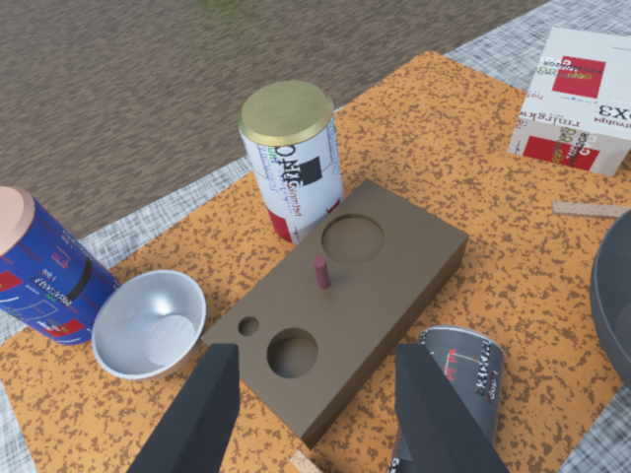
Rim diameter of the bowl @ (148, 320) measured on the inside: 77 millimetres
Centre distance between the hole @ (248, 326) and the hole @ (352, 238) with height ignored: 97 millimetres
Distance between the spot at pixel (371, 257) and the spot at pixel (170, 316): 167 millimetres
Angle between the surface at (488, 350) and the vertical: 58 deg
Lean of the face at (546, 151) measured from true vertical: 0 deg
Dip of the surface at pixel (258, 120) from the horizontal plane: 0 deg
